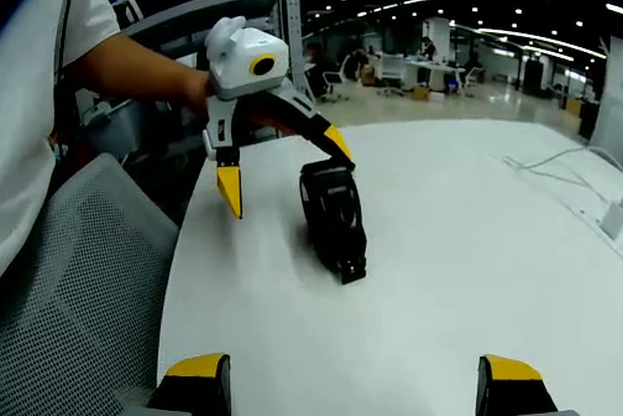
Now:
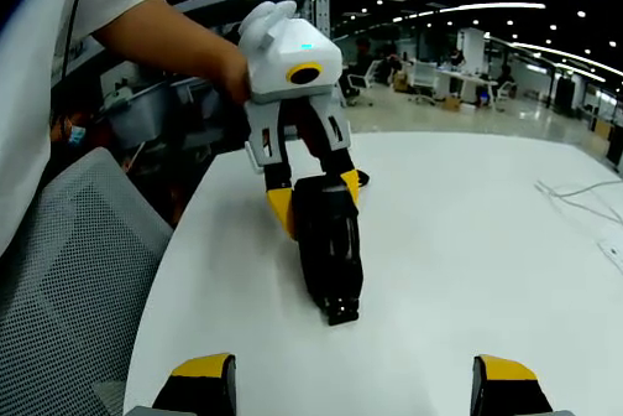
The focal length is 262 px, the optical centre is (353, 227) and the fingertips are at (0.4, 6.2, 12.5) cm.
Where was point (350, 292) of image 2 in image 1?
[357, 253]
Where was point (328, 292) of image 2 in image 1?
[339, 257]
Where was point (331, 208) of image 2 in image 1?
[338, 185]
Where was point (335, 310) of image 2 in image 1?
[347, 269]
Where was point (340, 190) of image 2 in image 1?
[342, 169]
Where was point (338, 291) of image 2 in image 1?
[348, 254]
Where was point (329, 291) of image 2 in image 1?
[339, 256]
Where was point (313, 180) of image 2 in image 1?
[318, 164]
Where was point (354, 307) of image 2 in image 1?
[362, 265]
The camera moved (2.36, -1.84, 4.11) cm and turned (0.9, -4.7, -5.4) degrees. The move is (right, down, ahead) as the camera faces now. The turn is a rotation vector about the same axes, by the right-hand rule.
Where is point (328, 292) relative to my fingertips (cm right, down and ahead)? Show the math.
Same point in image 1: (339, 257)
Lens distortion: small
With the camera's turn undone = (339, 257) rotated by (-0.9, 4.7, 5.4) degrees = (358, 261)
Parallax in y = 261 - 292 = -31 px
Pixels from centre = 261 - 227 = 34 px
Depth = (focal length · move down - pixels from centre · move ahead) / parallax = (262 · (-1.84) - 34 · 4.11) / (-31) = (-482.08 - 139.74) / (-31) = -621.82 / (-31) = 20.1 cm
Right of the camera = (x - centre x) · depth / focal length = (328 - 353) · 20.1 / 262 = -1.9 cm
Down from the camera = (y - centre y) · depth / focal length = (292 - 227) · 20.1 / 262 = 5.0 cm
From the fingertips = (right, down, depth) - fingertips = (-1.9, 5.0, 20.1) - (0.4, 6.2, 12.5) = (-2.3, -1.2, 7.6) cm
If I closed now, would that point be between the fingertips? no
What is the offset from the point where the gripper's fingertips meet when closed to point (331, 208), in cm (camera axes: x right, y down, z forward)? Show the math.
Same point in image 1: (338, 185)
Lens distortion: small
With the camera's turn undone = (338, 185) rotated by (-0.9, 4.7, 5.4) degrees = (363, 189)
Parallax in x = 363 - 331 = 32 px
Pixels from centre = 363 - 353 = 10 px
Depth = (focal length · move right - pixels from centre · move ahead) / parallax = (262 · 2.36 - 10 · 4.11) / 32 = (618.32 - 41.1) / 32 = 577.22 / 32 = 18.0 cm
Right of the camera = (x - centre x) · depth / focal length = (331 - 353) · 18.0 / 262 = -1.5 cm
Down from the camera = (y - centre y) · depth / focal length = (208 - 227) · 18.0 / 262 = -1.3 cm
From the fingertips = (right, down, depth) - fingertips = (-1.5, -1.3, 18.0) - (0.4, 6.2, 12.5) = (-1.9, -7.5, 5.5) cm
If I closed now, would that point be between the fingertips? no
